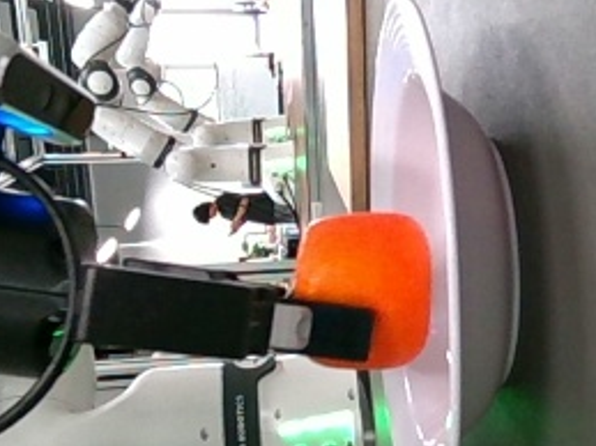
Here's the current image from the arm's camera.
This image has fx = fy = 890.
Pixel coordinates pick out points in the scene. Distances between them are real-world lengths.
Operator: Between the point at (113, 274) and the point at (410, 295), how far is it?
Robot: 11.3 cm
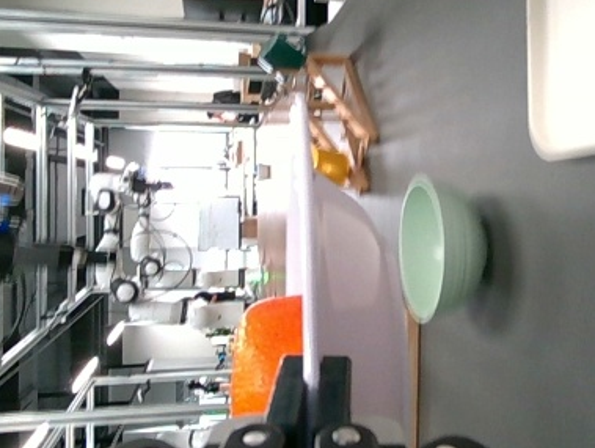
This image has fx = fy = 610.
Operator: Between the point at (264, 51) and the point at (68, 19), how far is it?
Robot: 52.7 cm
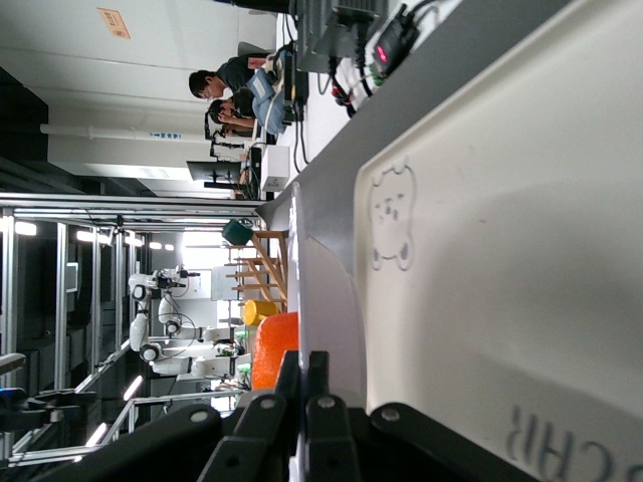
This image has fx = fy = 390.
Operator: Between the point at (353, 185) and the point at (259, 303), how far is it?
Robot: 59.4 cm
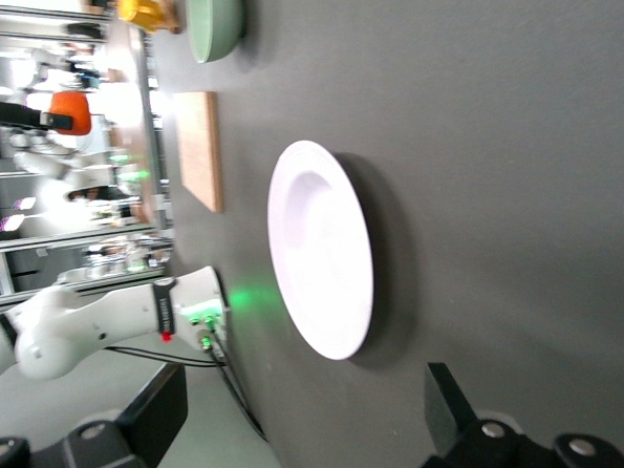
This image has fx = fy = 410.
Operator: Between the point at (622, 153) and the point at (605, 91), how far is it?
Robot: 3.0 cm
